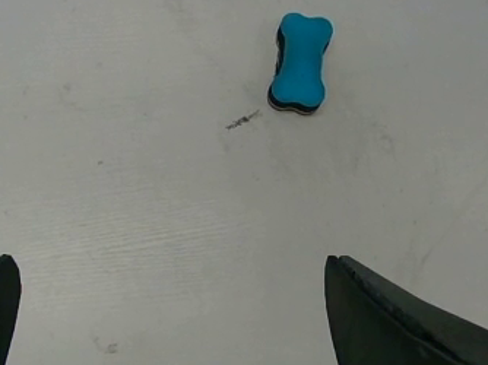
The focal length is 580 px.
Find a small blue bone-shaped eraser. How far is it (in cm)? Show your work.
Pixel: (298, 88)
Edge pixels: (294, 110), (308, 18)
Span in pixels = √((308 - 294)² + (110 - 18)²) = 93 px
Real span ≈ 6.9 cm
Depth = focal length × real span / span in pixels = 580 × 6.9 / 93 = 43.0 cm
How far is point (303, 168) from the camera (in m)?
0.419
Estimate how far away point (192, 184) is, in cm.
41.2
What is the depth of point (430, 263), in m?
0.410
